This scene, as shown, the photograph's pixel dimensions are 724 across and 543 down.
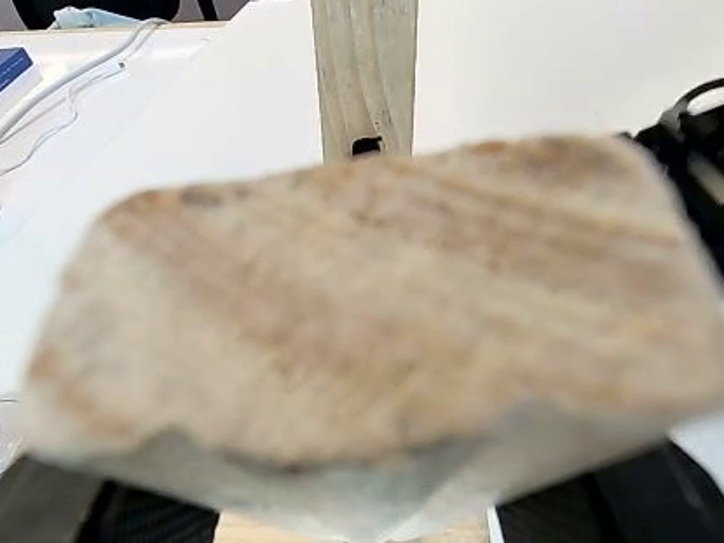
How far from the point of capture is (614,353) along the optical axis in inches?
2.32

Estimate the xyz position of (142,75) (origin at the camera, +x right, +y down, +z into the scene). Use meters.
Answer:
(-0.219, -0.194, 0.526)

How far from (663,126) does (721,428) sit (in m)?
0.14

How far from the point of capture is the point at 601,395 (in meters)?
0.06

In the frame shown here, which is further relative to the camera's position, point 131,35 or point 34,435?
point 131,35

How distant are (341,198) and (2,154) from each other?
1.633 feet

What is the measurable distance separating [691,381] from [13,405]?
310 millimetres

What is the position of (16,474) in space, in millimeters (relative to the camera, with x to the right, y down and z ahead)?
(-38, 22, 57)

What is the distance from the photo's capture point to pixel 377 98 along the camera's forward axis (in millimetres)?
113

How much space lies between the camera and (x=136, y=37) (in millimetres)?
586

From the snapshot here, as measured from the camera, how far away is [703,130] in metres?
0.19

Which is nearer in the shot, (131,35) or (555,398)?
(555,398)

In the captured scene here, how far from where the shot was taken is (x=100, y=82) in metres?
0.52

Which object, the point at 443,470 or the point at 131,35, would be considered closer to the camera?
the point at 443,470

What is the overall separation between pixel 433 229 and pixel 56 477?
50mm

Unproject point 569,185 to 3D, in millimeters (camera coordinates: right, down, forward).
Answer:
(25, -10, 64)

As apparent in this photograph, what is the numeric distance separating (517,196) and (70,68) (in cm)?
61.6

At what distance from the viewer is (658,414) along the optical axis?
0.06 m

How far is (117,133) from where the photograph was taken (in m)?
0.46

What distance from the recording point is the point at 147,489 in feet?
0.20

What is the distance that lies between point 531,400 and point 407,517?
22 mm
